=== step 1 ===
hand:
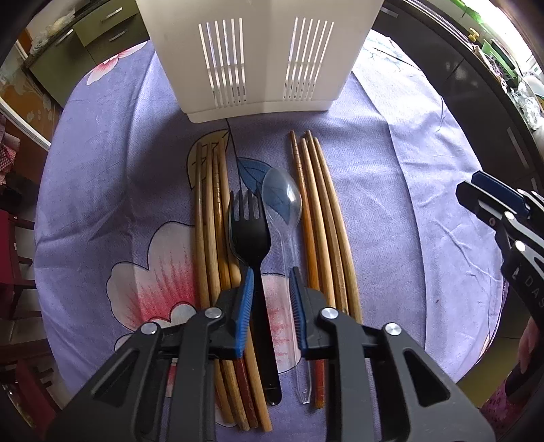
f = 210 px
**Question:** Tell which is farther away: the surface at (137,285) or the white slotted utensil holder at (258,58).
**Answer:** the surface at (137,285)

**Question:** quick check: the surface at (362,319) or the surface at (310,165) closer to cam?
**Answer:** the surface at (362,319)

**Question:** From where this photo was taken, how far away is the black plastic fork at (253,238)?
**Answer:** 5.3in

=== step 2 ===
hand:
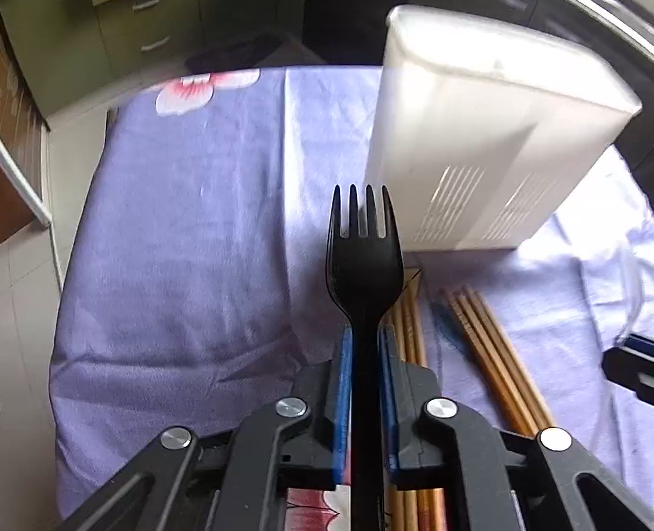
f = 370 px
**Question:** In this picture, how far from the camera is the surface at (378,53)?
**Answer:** 45.3in

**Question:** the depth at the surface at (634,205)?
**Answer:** 12.2in

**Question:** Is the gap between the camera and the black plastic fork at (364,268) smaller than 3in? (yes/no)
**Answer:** no

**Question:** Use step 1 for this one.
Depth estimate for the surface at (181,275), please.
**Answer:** 5.4in

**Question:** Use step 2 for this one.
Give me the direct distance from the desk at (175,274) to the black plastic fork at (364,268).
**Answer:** 6.9in

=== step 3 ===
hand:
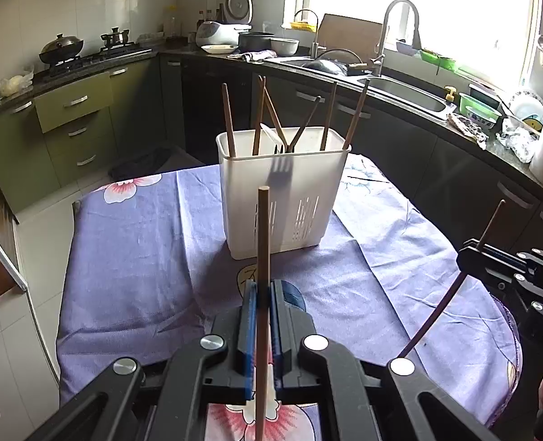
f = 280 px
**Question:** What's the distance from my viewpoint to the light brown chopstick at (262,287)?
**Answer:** 4.7in

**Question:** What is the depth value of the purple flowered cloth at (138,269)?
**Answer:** 13.5in

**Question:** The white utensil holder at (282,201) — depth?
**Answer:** 12.5in

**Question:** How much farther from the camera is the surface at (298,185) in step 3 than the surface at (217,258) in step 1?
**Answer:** 6.7in

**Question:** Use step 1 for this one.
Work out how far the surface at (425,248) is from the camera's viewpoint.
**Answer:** 5.9in

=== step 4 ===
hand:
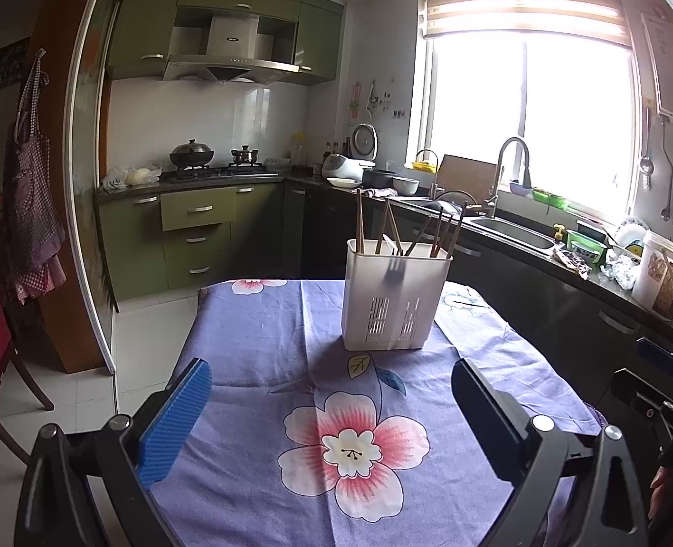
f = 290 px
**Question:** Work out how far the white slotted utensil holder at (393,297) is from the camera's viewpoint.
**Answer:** 15.8in

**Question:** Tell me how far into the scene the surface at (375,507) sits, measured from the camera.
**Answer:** 8.3in

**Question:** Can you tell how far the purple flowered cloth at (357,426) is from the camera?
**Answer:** 12.1in

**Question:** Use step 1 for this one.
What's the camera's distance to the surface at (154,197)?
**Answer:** 5.8in

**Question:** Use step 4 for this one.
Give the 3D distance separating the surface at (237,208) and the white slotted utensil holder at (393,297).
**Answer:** 65.5in

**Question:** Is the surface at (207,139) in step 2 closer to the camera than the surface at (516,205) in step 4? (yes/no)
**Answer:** yes

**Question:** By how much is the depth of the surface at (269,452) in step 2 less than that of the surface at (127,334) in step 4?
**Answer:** 52.1in

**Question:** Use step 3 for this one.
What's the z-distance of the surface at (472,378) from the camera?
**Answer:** 9.5in

